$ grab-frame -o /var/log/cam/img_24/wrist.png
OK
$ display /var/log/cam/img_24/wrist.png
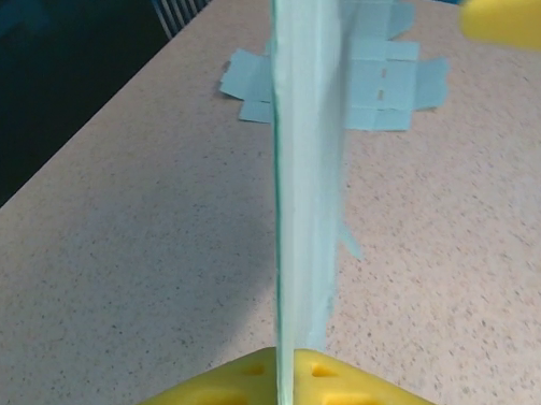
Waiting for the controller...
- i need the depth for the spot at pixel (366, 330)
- 16.2 in
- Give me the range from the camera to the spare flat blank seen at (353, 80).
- 23.9 in
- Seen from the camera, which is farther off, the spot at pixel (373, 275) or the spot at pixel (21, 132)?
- the spot at pixel (21, 132)
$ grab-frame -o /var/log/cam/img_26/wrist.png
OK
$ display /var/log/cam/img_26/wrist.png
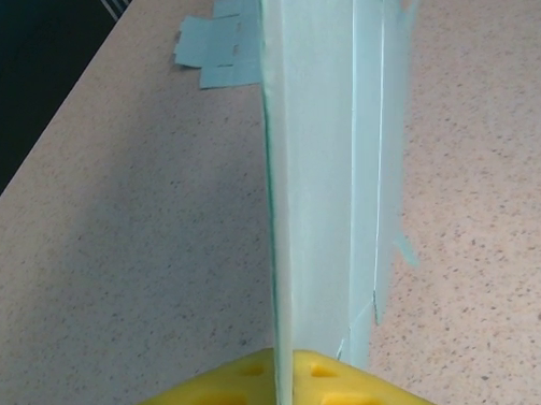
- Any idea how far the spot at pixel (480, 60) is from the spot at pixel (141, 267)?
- 18.3 in
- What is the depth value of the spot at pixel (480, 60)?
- 19.3 in
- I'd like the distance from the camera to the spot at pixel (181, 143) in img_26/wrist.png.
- 21.8 in
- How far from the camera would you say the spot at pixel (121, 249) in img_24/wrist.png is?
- 20.2 in
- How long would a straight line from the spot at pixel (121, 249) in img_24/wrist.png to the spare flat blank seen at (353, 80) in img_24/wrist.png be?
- 15.5 in
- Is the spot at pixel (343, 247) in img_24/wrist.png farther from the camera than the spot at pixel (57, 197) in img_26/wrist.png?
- no
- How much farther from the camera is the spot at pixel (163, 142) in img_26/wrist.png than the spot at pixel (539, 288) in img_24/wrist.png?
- 6.3 in
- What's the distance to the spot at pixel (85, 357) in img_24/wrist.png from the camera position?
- 17.5 in
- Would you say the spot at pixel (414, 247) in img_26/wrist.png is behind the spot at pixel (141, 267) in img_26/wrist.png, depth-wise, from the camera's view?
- no
